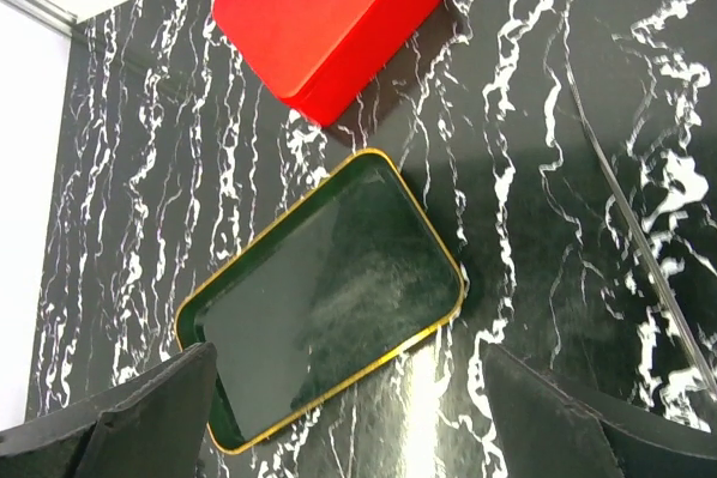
### Please find the distance between the red gridded box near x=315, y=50 and the gripper's fingertips. I need it in centimetres.
36.8 centimetres.

